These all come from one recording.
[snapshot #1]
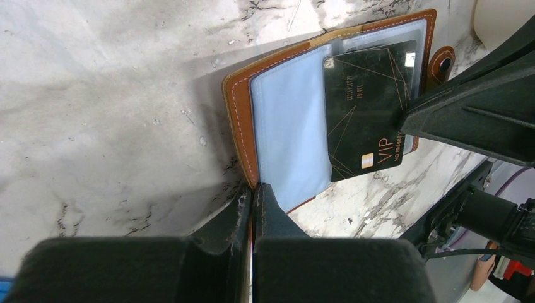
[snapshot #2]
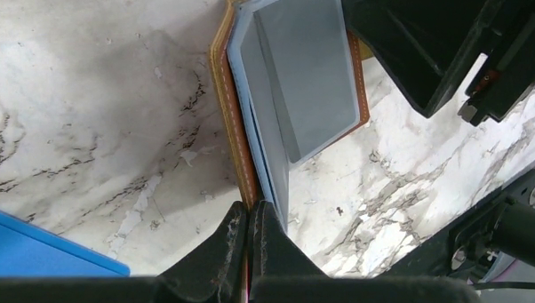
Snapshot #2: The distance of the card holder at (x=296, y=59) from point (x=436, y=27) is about 6 centimetres.
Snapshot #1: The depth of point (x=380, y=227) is 29 centimetres.
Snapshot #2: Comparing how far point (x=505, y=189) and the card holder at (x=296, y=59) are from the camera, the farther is point (x=505, y=189).
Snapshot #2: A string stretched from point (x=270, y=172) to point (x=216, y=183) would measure 7 centimetres.
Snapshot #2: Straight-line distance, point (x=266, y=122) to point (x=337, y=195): 14 centimetres.
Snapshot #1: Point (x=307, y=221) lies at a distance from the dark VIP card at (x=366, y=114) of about 9 centimetres.
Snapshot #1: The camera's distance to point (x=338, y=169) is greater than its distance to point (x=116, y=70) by 8 centimetres.
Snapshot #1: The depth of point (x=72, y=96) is 9 centimetres.
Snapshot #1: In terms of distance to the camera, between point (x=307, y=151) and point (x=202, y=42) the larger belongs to point (x=307, y=151).
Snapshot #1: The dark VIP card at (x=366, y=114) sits 17 centimetres from the camera.
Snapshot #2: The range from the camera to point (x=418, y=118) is 30 centimetres.
